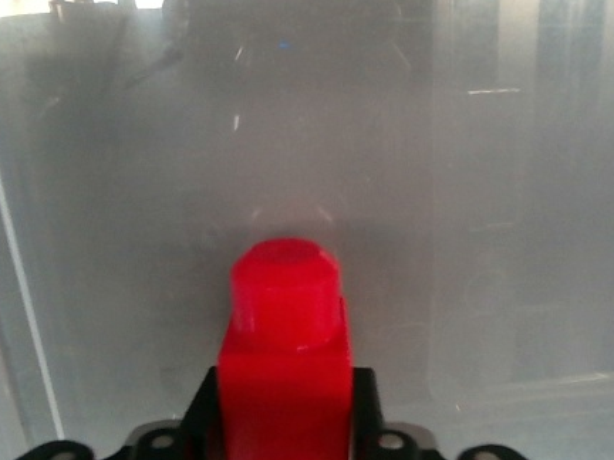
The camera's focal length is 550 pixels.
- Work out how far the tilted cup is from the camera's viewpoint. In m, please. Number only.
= No tilted cup in this image
